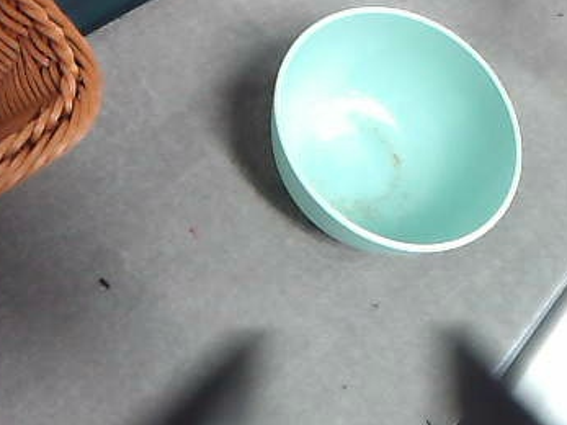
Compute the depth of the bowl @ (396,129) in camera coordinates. Approximately 386 millimeters
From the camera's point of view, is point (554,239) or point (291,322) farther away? Point (554,239)
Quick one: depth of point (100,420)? Approximately 303 millimeters
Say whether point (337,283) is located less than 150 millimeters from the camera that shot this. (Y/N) N
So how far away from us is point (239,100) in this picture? Approximately 368 millimeters
